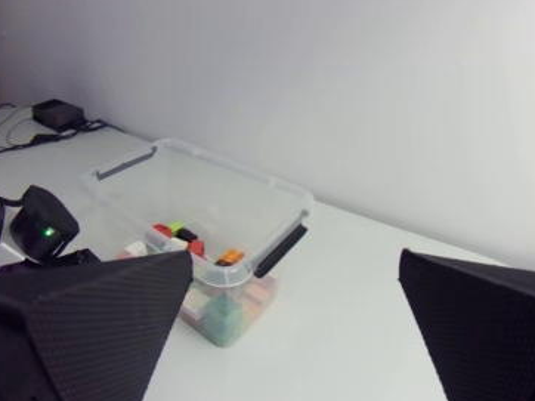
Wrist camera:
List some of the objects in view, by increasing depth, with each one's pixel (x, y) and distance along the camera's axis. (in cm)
- green block: [222, 321]; 35.5 cm
- clear plastic storage box: [158, 196]; 53.0 cm
- black power adapter box: [59, 116]; 88.6 cm

